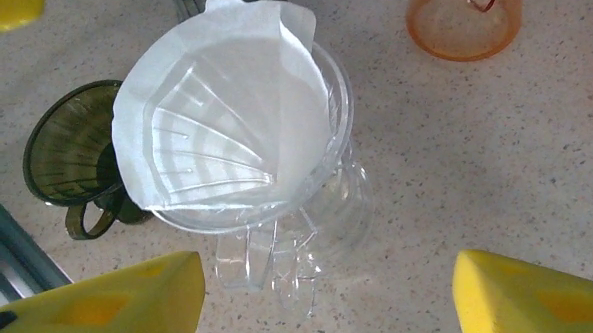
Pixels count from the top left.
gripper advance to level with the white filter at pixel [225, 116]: 0.102 meters
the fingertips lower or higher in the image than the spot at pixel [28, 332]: higher
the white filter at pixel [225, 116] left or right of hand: left
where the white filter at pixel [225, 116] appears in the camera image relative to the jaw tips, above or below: above
